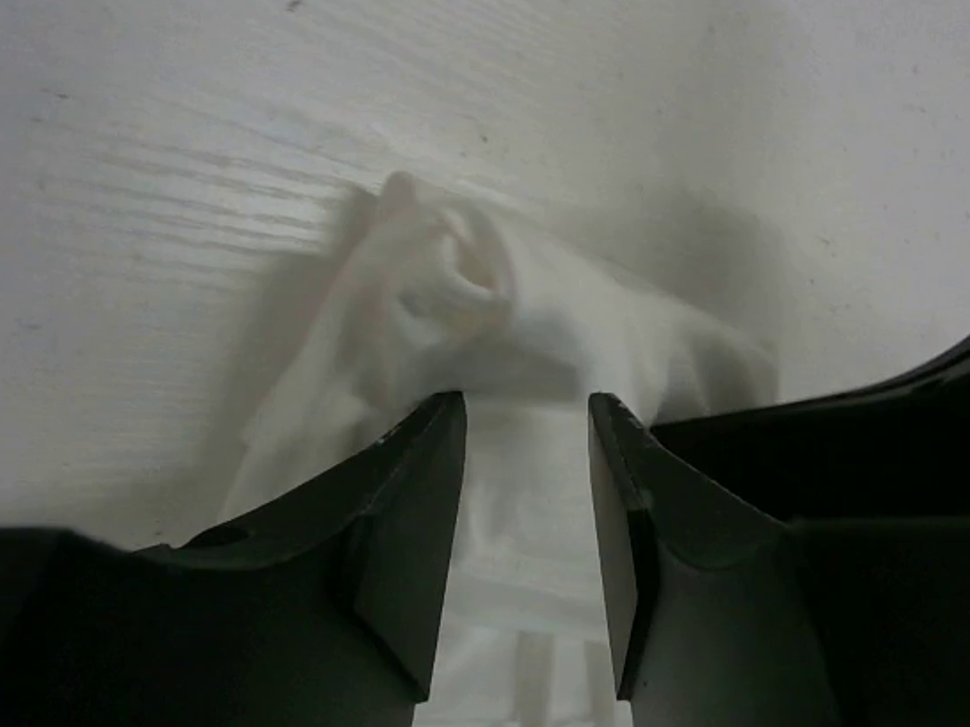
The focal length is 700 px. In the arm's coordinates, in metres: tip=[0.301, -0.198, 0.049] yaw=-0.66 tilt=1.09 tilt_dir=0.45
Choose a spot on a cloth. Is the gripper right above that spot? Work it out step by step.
Cloth: at (457, 295)
Spot straight below the gripper: (437, 401)
Error right in the image ~ -0.005 m (measured parallel to the ground, though from here the point appears right of the landing spot)
Error up in the image ~ 0.026 m
Image right, in the arm's axes = (cos(yaw), sin(yaw)) = (cos(-0.66), sin(-0.66)) = (0.790, -0.613)
Image up, in the arm's axes = (-sin(yaw), cos(yaw)) = (0.613, 0.790)
Move = error right * image right + error up * image up = -0.005 * (0.790, -0.613) + 0.026 * (0.613, 0.790) = (0.012, 0.024) m
Goal = tip + move = (0.301, -0.198) + (0.012, 0.024) = (0.313, -0.174) m
Distance to move = sqrt(0.012**2 + 0.024**2) = 0.027 m
Lined up (within 0.02 m)? 0.027 >= 0.02, so no
